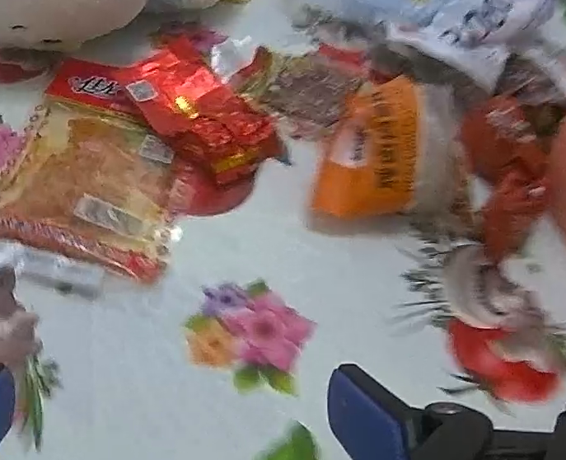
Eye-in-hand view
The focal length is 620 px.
Prompt: Distance of the surface at <428, 129> from the lens? (in millimeters)
Response: 326

Prompt: what is distance between the surface at <310, 260> and the flat orange-red packet @ <82, 191>
(in millimeters)
Response: 121

Prompt: camera to the orange bag @ <387, 151> distance pls
(in millimeters)
Response: 317

Prompt: Distance between the surface at <423, 246> and the surface at <44, 300> please
(in millimeters)
Response: 201

